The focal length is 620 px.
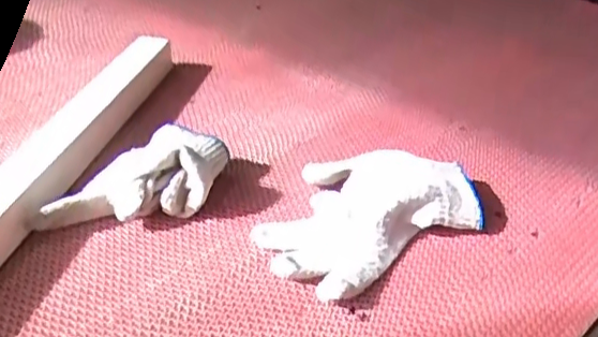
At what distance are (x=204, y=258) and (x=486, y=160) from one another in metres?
0.266

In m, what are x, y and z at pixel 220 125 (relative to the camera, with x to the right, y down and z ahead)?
(-0.076, -0.042, 0.592)

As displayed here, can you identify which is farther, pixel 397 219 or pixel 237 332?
pixel 397 219

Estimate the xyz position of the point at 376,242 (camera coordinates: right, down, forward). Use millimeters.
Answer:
(56, 53, 442)

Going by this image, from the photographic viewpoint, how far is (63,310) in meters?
0.404

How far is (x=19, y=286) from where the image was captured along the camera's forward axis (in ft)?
1.379

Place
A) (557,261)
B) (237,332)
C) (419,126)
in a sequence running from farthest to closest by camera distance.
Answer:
1. (419,126)
2. (557,261)
3. (237,332)

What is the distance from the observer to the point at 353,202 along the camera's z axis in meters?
0.463

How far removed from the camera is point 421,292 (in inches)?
16.71

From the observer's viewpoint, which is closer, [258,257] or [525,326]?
[525,326]

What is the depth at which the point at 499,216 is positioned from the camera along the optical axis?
486 mm

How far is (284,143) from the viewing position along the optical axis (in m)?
0.565

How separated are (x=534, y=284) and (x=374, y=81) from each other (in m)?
0.706

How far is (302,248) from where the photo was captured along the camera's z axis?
0.448 metres

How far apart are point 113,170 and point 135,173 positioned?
19 mm

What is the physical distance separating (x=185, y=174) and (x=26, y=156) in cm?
13.7

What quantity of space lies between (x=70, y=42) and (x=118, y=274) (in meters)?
0.391

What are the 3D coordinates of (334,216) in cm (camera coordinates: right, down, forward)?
(2.7, 3.6, 46.4)

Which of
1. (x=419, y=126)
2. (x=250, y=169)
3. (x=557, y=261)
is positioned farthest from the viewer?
(x=419, y=126)

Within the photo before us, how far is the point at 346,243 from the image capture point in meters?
0.440

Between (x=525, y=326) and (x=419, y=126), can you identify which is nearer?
(x=525, y=326)

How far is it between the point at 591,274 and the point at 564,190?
96mm

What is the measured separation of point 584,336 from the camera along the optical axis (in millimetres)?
396
